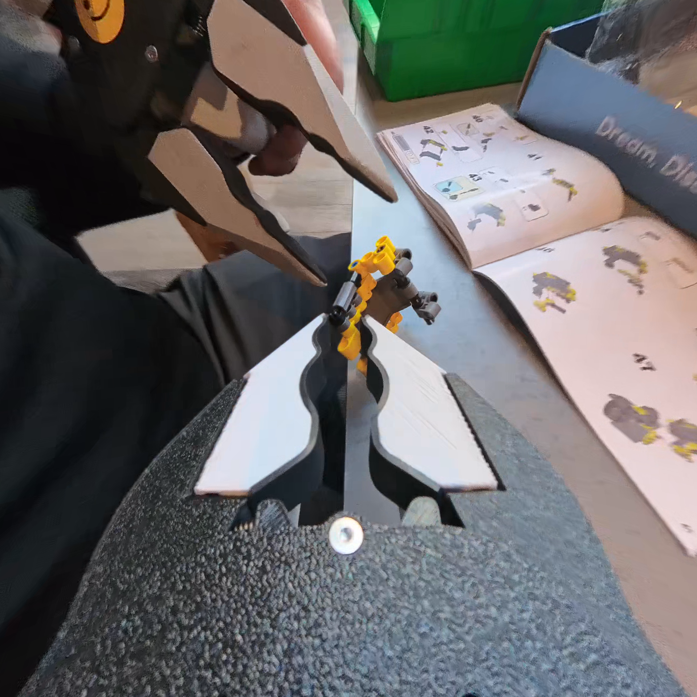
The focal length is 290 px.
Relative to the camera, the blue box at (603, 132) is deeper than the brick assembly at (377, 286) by 7 centimetres.
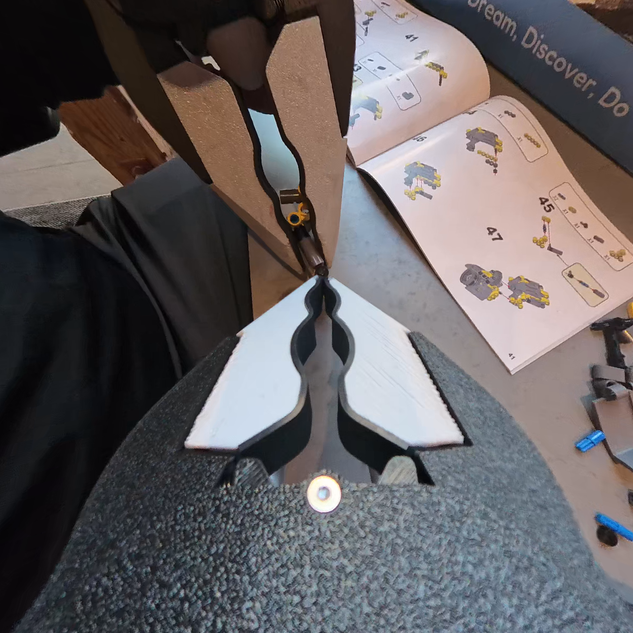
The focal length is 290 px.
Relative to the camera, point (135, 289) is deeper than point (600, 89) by 10 centimetres.
